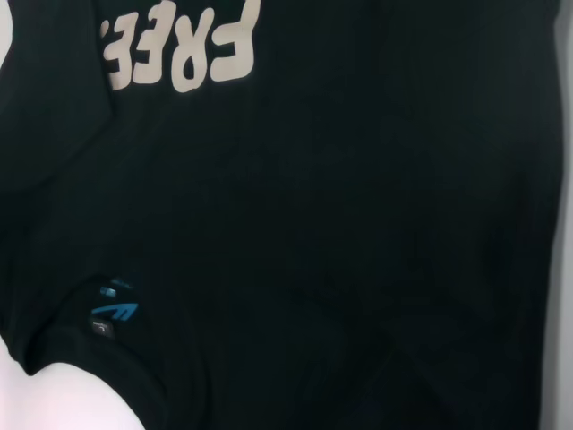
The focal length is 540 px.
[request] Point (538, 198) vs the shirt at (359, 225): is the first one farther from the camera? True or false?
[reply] False.
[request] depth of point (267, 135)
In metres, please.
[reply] 0.276 m.
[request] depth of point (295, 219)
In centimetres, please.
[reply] 25.6 cm.
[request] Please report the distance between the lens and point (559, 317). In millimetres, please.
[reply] 182 mm.
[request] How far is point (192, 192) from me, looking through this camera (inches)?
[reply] 12.0 in.
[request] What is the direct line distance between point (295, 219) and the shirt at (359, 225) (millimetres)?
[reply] 36 mm.
